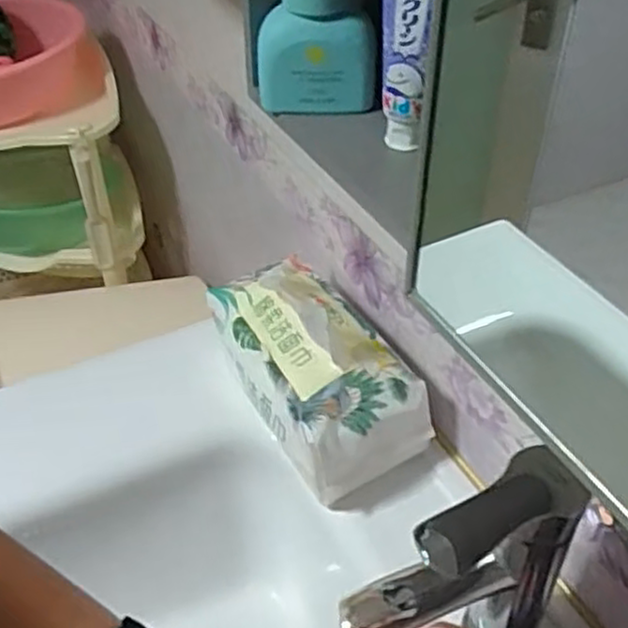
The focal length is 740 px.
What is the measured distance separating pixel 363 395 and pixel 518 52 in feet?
2.55

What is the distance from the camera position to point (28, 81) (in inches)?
39.65

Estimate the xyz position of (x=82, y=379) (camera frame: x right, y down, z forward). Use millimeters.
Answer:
(-216, 60, 689)

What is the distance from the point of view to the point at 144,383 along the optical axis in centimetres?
67.6

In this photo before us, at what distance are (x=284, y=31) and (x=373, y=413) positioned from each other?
0.941 ft

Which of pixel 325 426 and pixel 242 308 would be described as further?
pixel 242 308

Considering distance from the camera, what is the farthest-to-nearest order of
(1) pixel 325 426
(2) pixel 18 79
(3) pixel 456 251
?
(2) pixel 18 79 → (3) pixel 456 251 → (1) pixel 325 426

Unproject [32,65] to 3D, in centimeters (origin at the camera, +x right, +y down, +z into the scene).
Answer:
(-38.8, -34.3, 99.5)

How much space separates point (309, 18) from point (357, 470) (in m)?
0.33

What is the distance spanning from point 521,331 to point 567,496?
0.40 metres

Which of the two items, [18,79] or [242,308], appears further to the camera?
[18,79]

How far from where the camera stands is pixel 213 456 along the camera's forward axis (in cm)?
66.5

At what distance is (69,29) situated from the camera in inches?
46.20

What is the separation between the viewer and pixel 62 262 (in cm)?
119.8

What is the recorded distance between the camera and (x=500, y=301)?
801mm

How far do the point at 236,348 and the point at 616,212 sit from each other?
5.297 ft

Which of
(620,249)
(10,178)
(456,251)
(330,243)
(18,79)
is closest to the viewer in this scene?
(330,243)

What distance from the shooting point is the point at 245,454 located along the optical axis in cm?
66.2

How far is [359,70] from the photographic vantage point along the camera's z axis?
1.643 feet

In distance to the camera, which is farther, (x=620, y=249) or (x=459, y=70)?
(x=620, y=249)

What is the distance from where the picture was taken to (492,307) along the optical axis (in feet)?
2.62

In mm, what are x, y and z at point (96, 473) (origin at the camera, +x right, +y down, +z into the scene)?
(-193, 141, 661)

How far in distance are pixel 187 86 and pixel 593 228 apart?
1.33 metres
